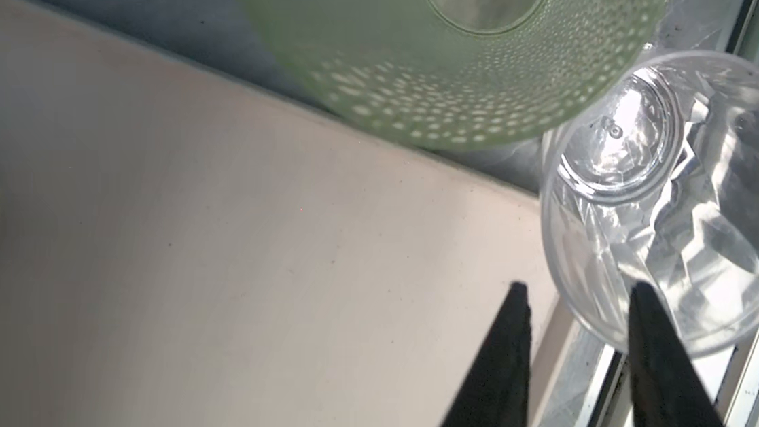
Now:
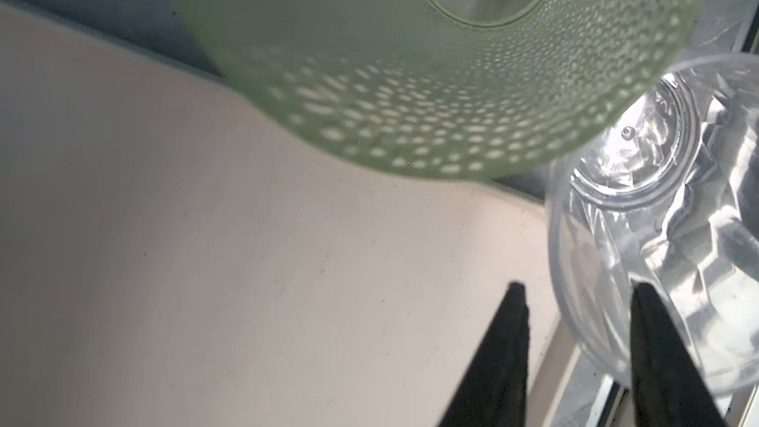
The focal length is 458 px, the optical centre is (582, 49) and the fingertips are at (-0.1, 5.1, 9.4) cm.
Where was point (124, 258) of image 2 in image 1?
[146, 248]
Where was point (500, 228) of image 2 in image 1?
[499, 221]
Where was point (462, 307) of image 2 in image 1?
[462, 296]
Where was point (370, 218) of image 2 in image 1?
[378, 211]
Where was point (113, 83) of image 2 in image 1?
[145, 85]
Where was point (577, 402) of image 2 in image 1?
[570, 391]
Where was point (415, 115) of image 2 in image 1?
[427, 101]
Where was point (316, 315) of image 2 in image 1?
[325, 304]
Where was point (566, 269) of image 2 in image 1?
[558, 250]
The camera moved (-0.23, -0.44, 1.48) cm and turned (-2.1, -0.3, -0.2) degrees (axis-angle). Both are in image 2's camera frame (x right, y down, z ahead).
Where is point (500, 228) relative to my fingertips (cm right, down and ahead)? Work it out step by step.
In image 1: (499, 221)
Lens distortion: small
Without the rotation = (499, 221) rotated by (2.1, 0.3, 0.2) degrees = (502, 202)
Disparity in y = 202 - 228 = -26 px
Pixels from centre = 202 - 49 = 153 px
Depth = (focal length × move down - pixels from centre × move ahead) / disparity = (458 × (-0.44) - 153 × 1.48) / (-26) = (-201.52 - 226.44) / (-26) = -427.96 / (-26) = 16.5 cm
Right of the camera ≈ -2.9 cm
Down from the camera ≈ 6.0 cm
From the fingertips = (right, down, depth) - fingertips = (-2.9, 6.0, 16.5) - (-0.1, 5.1, 9.4) = (-2.8, 0.9, 7.1) cm
Is that point where the fingertips would close? no
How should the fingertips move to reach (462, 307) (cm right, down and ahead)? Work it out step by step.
In image 1: (462, 296)
Lens distortion: small
Without the rotation = (462, 296) rotated by (2.1, 0.3, 0.2) degrees = (466, 274)
Disparity in y = 274 - 307 = -33 px
Pixels from centre = 274 - 49 = 225 px
Depth = (focal length × move down - pixels from centre × move ahead) / disparity = (458 × (-0.44) - 225 × 1.48) / (-33) = (-201.52 - 333) / (-33) = -534.52 / (-33) = 16.2 cm
Right of the camera ≈ -4.2 cm
Down from the camera ≈ 8.5 cm
From the fingertips = (right, down, depth) - fingertips = (-4.2, 8.5, 16.2) - (-0.1, 5.1, 9.4) = (-4.1, 3.4, 6.8) cm
Is that point where the fingertips would close? no
